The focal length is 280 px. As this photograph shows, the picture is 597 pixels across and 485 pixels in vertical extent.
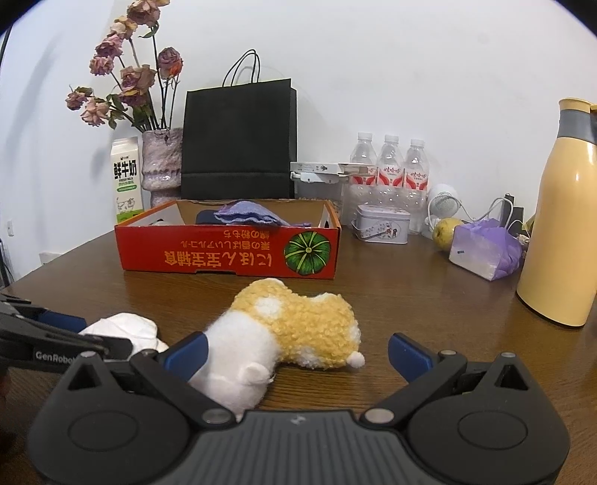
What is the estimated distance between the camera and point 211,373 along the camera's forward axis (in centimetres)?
14.8

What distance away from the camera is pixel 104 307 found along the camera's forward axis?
27.2 cm

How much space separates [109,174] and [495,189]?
3.738 ft

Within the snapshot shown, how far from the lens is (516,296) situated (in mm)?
327

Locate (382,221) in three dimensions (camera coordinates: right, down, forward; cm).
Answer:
(16.1, -9.3, 52.1)

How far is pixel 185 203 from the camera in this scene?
551 millimetres

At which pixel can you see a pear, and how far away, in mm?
(444,233), 472 mm

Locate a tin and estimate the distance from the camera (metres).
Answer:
(380, 230), 0.526 metres

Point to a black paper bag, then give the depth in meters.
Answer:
[239, 141], 0.526 meters

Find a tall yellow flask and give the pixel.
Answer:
(563, 238)

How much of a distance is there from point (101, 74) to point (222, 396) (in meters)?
0.77

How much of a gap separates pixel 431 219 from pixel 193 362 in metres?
0.61

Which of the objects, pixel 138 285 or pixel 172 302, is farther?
pixel 138 285

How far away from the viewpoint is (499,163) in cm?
54.8

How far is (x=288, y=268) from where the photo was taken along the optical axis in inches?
14.24

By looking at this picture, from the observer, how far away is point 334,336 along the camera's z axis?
0.19 m

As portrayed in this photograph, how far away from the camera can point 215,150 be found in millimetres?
541

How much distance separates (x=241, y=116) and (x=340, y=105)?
23.5 centimetres

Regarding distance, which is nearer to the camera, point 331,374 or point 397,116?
point 331,374

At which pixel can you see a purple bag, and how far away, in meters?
[484, 250], 0.379 meters

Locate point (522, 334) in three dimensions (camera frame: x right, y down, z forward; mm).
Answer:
(259, 76, 239)

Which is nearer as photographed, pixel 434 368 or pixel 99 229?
pixel 434 368
